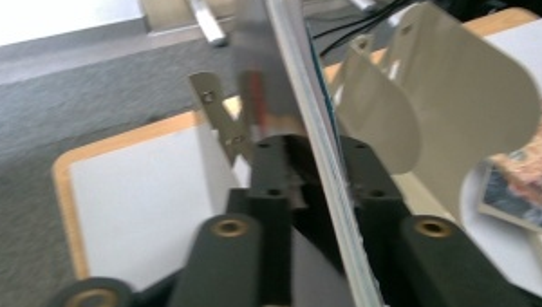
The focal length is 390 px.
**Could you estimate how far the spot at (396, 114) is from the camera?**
12.1 inches or so.

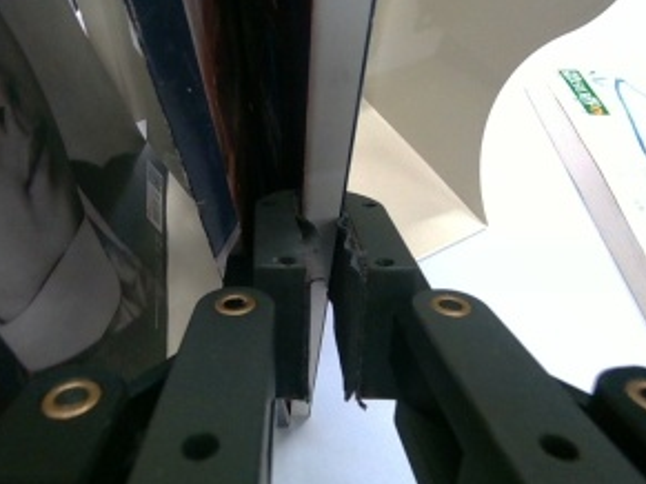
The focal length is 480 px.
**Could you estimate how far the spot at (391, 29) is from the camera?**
10.5 inches or so.

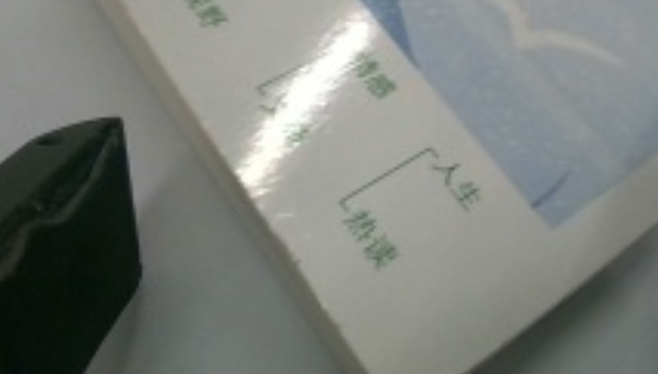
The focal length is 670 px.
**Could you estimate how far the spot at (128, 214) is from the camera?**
3.6 inches or so.

